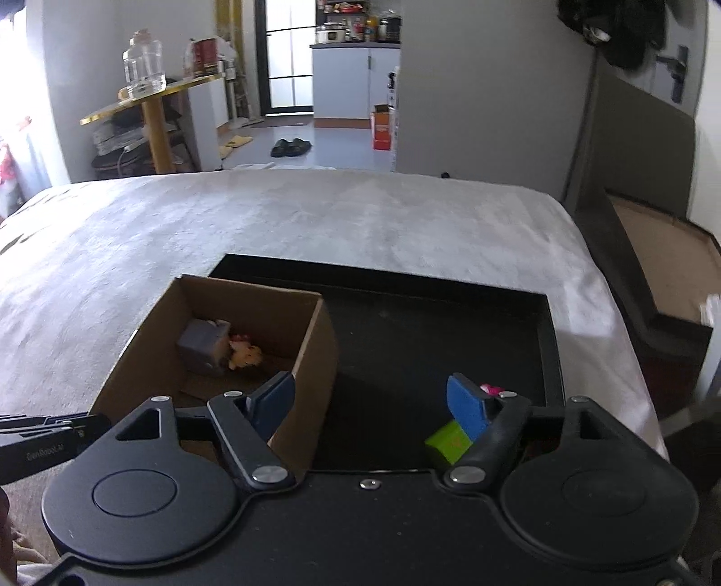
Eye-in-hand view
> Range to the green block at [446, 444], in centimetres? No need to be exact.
22 cm or so.
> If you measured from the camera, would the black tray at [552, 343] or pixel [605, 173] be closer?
The black tray at [552, 343] is nearer.
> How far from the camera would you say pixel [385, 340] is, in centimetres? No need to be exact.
Estimated at 34 cm.
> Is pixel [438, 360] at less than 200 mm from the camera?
No.
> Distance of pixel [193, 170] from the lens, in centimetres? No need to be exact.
Close to 156 cm.
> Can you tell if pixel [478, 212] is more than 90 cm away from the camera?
No.
